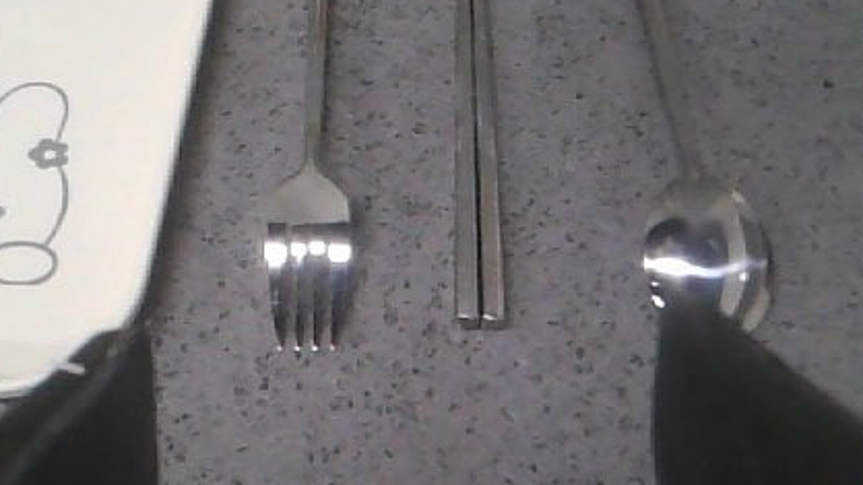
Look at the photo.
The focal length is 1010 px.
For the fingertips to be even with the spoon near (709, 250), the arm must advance 16.7 cm.
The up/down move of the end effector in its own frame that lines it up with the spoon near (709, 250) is 6.9 cm down.
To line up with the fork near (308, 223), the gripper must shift left.
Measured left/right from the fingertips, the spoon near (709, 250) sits 8.8 cm to the right.
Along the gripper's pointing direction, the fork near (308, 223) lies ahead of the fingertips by 16.7 cm.
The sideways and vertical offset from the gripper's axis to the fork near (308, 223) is 2.9 cm to the left and 6.1 cm down.
